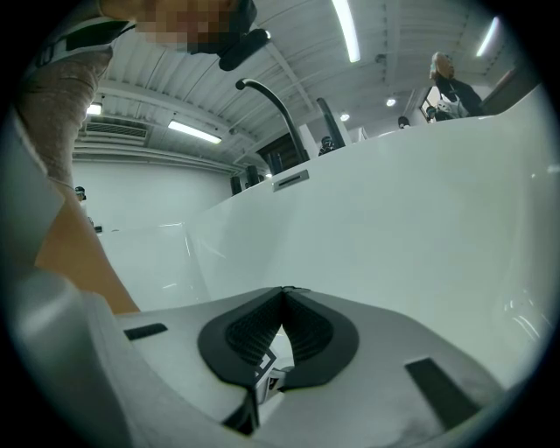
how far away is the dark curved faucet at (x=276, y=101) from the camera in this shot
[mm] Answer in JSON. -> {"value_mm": 342}
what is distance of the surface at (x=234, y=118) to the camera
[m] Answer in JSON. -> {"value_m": 2.327}
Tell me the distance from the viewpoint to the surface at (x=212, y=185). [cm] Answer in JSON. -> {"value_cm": 356.2}
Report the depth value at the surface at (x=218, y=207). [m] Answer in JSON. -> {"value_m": 0.515}
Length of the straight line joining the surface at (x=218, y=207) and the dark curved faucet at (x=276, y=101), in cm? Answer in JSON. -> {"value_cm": 45.2}
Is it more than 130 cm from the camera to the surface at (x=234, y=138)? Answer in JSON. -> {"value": true}
